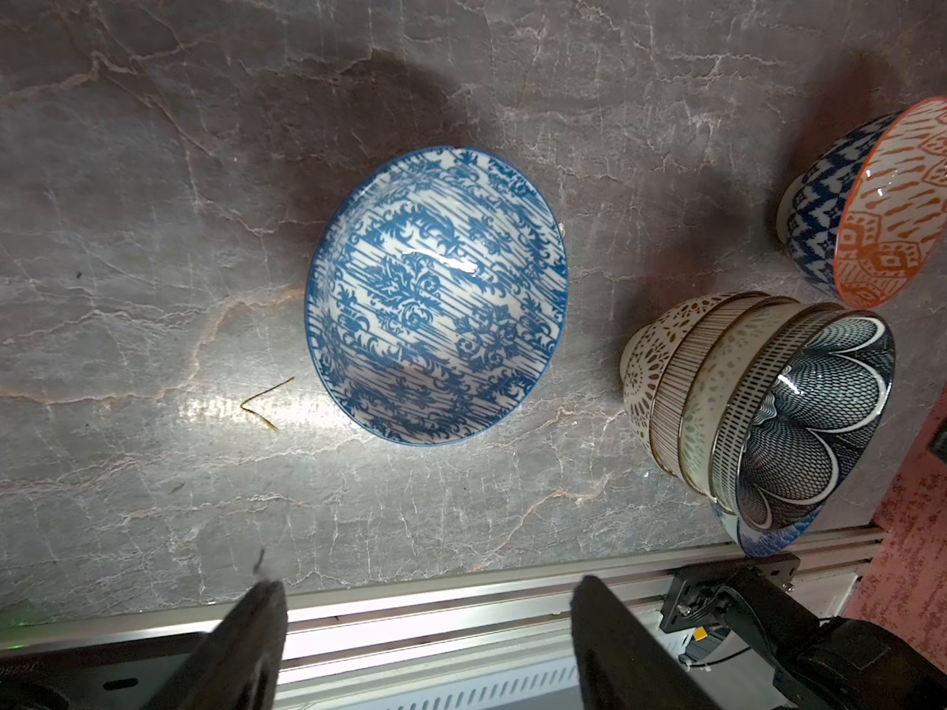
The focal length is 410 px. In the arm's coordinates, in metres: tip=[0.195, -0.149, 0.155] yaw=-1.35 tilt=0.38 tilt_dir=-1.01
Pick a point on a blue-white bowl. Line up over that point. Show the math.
Blue-white bowl: pixel (437, 274)
Going straight down, the gripper lands at: (352, 425)
Error right in the image: about 0.057 m
Error up in the image: about 0.049 m
Image right, in the arm's axes = (cos(yaw), sin(yaw)) = (cos(-1.35), sin(-1.35)) = (0.219, -0.976)
Image up, in the arm's axes = (-sin(yaw), cos(yaw)) = (0.976, 0.219)
Move = error right * image right + error up * image up = 0.057 * (0.219, -0.976) + 0.049 * (0.976, 0.219) = (0.060, -0.045) m
Target = tip + move = (0.195, -0.149) + (0.060, -0.045) = (0.255, -0.194) m
Distance to move = sqrt(0.060^2 + (-0.045)^2) = 0.075 m
Lined up to begin with (within 0.02 m)? 0.075 >= 0.02, so no
